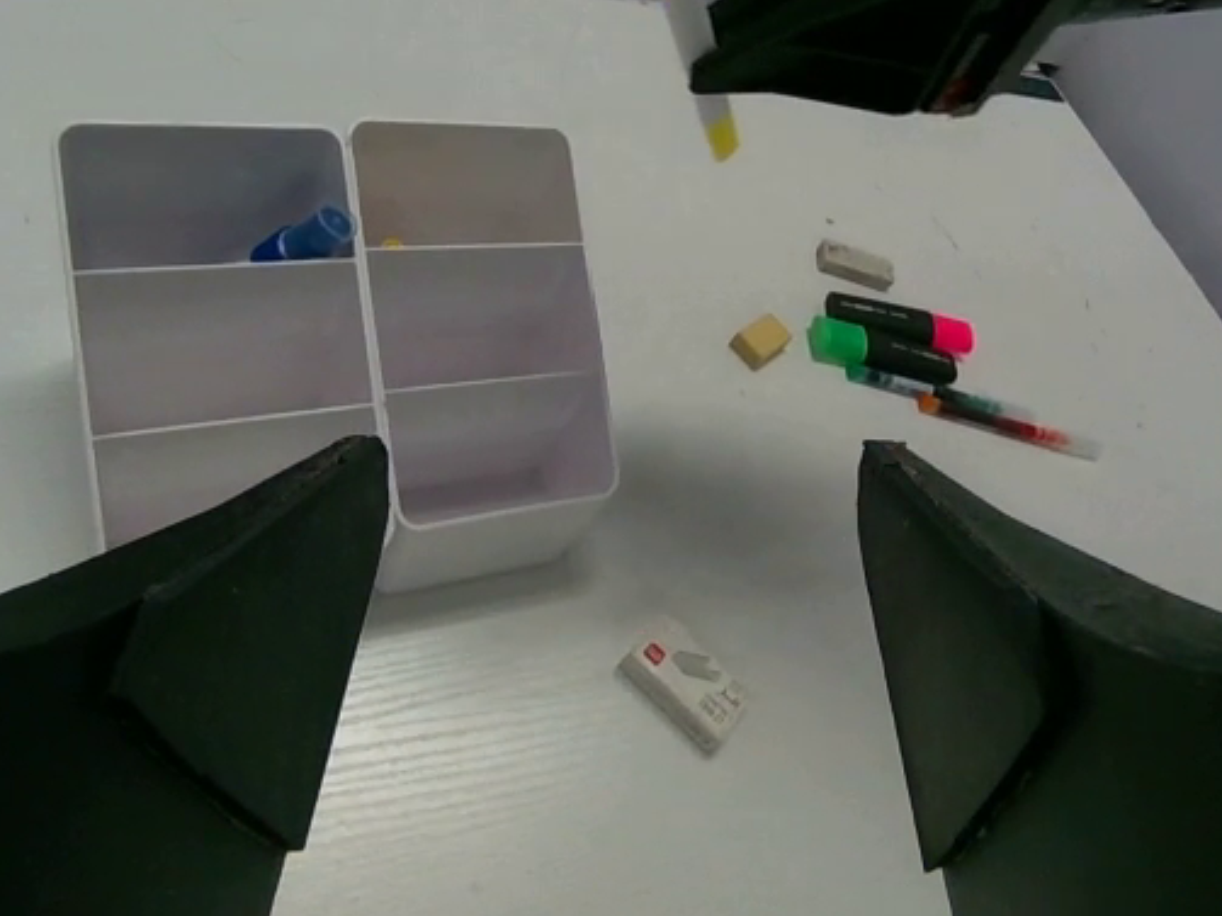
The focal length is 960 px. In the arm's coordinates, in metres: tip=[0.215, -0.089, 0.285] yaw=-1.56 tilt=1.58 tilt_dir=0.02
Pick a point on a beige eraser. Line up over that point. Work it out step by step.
Beige eraser: pixel (759, 343)
Spot straight below the gripper: (336, 839)
Error right in the image: about 0.180 m
Error up in the image: about 0.281 m
Image right, in the arm's axes = (cos(yaw), sin(yaw)) = (cos(-1.56), sin(-1.56)) = (0.011, -1.000)
Image up, in the arm's axes = (-sin(yaw), cos(yaw)) = (1.000, 0.011)
Move = error right * image right + error up * image up = 0.180 * (0.011, -1.000) + 0.281 * (1.000, 0.011) = (0.283, -0.177) m
New position = tip + move = (0.215, -0.089) + (0.283, -0.177) = (0.498, -0.266) m
Length of the move = sqrt(0.283^2 + (-0.177)^2) = 0.334 m
Lined up before moving (within 0.02 m)? 0.334 >= 0.02, so no
